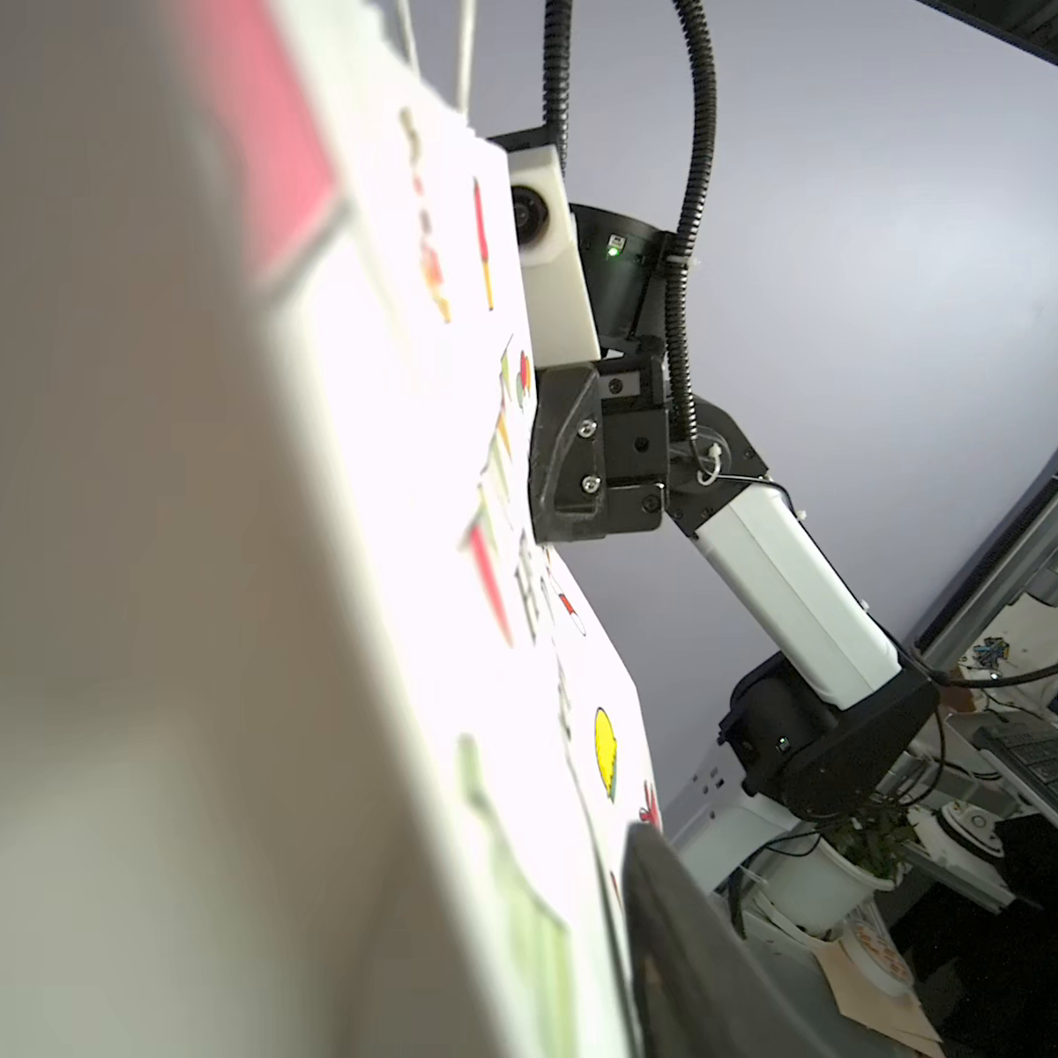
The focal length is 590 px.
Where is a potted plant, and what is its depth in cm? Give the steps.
Location: (816, 883)
Edge pixels: (778, 911), (908, 823)
Span in pixels = √((908 − 778)² + (911 − 823)²) = 157 px
True span ≈ 20.6 cm
Distance = focal length × true span / span in pixels = 590 × 20.6 / 157 = 77.4 cm
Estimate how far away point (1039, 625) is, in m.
0.642
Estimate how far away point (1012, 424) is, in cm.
62.4
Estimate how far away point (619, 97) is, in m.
0.626
